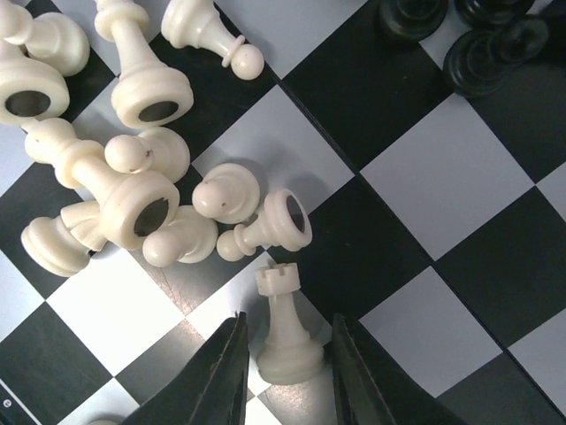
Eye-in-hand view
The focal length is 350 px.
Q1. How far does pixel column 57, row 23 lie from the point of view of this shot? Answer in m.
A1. 0.086 m

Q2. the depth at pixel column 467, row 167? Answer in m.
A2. 0.088 m

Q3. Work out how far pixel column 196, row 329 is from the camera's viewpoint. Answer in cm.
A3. 10.1 cm

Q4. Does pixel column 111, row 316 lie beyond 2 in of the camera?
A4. yes

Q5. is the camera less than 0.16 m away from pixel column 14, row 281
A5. yes

